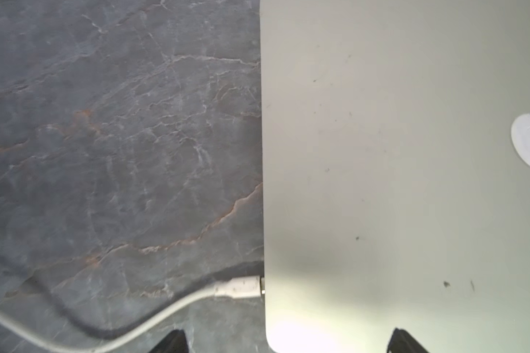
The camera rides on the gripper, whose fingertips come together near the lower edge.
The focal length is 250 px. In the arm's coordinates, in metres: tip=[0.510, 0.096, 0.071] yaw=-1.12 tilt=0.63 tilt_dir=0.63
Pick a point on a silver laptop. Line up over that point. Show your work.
Silver laptop: pixel (447, 112)
Going straight down, the gripper lands at: (293, 319)
Error right in the image ≈ 0.085 m
Error up in the image ≈ 0.108 m
Image right, in the arm's axes = (cos(yaw), sin(yaw)) = (cos(-1.12), sin(-1.12)) = (0.436, -0.900)
Image up, in the arm's axes = (-sin(yaw), cos(yaw)) = (0.900, 0.436)
Move = error right × image right + error up × image up = 0.085 × (0.436, -0.900) + 0.108 × (0.900, 0.436) = (0.134, -0.029) m
Goal = tip + move = (0.510, 0.096) + (0.134, -0.029) = (0.644, 0.067) m
Distance to move = √(0.134² + (-0.029)²) = 0.137 m
Lined up already (within 0.02 m)? 0.137 ≥ 0.02, so no
